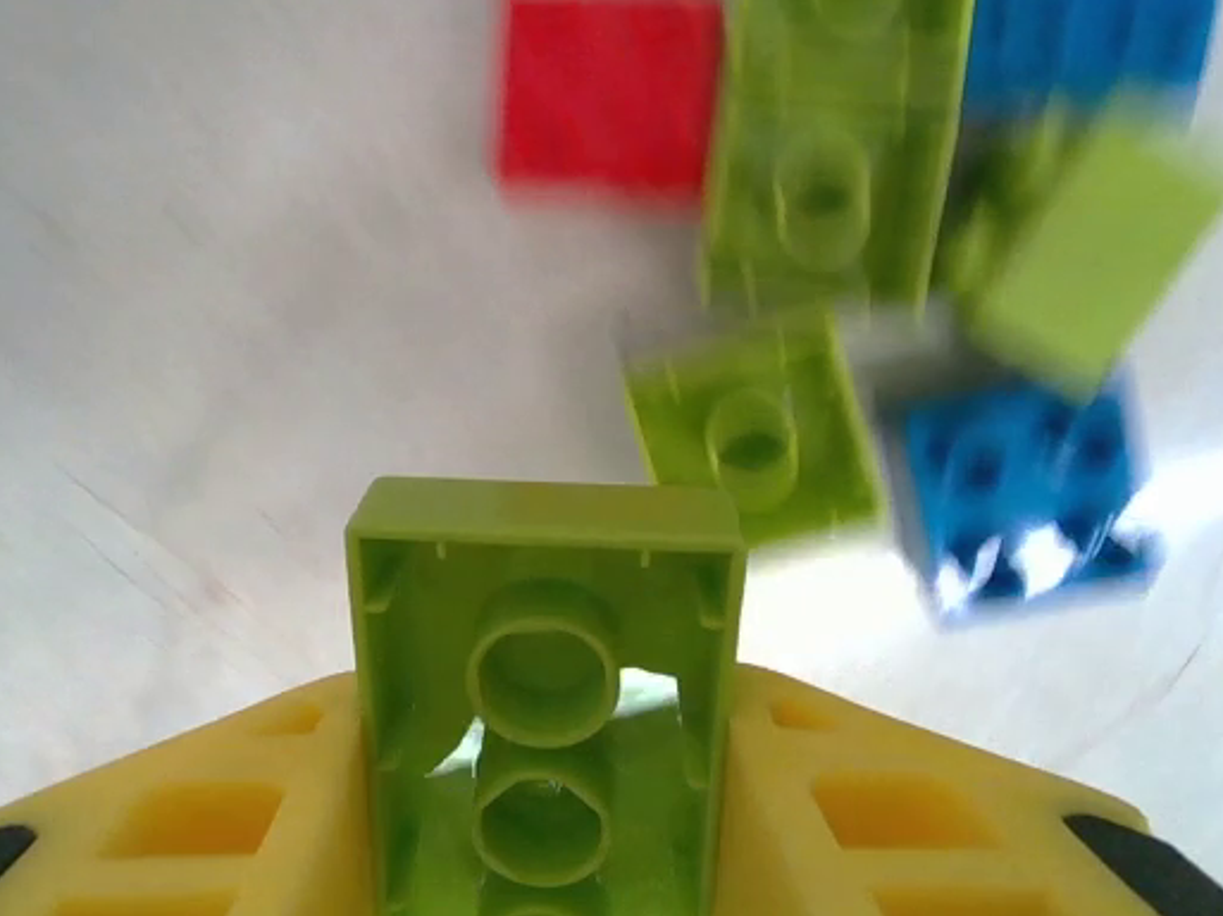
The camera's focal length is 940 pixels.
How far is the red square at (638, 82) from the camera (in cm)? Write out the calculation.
Real size ≈ 3.2 cm
Edges: (493, 77), (717, 86)
Size in the image = √((717 - 493)² + (86 - 77)²) = 224 px
Distance from the camera = focal length × real size / size in the image = 940 × 3.2 / 224 = 13.4 cm
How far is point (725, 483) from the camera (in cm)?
13.9
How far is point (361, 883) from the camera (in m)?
0.073
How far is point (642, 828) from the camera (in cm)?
8.4
